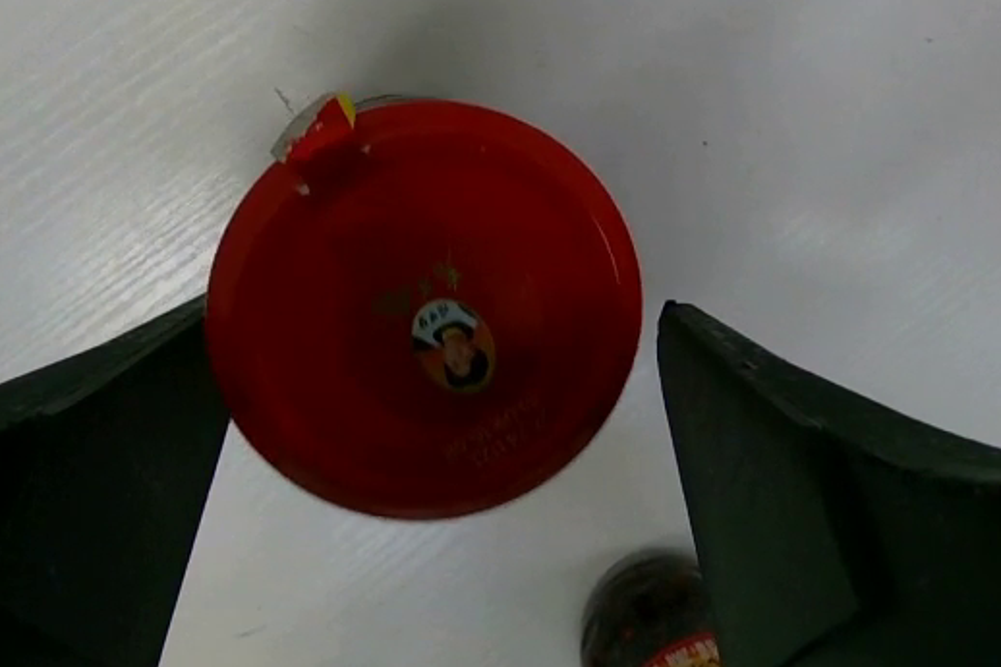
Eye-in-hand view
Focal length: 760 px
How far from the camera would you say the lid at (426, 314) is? Around 4.7 inches
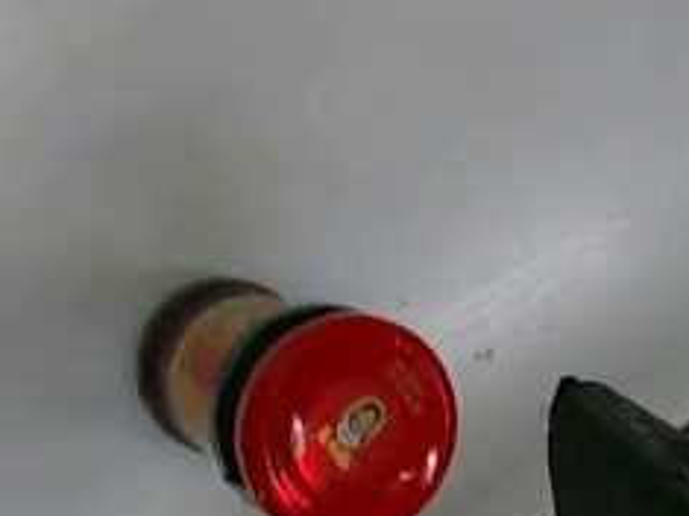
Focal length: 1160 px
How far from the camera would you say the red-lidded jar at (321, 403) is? Around 12.7 inches
